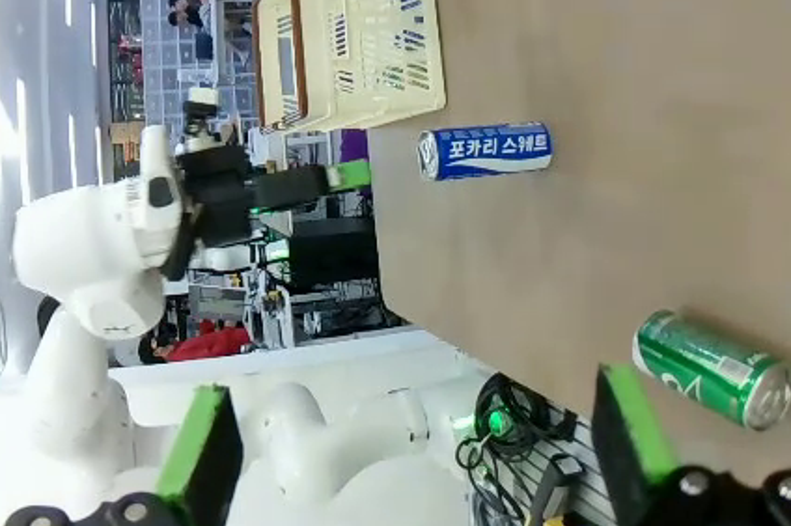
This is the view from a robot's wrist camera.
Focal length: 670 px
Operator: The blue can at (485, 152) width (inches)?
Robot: 2.0 in
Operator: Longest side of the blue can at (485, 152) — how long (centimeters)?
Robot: 14.0 cm
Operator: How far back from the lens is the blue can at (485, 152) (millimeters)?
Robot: 657 mm
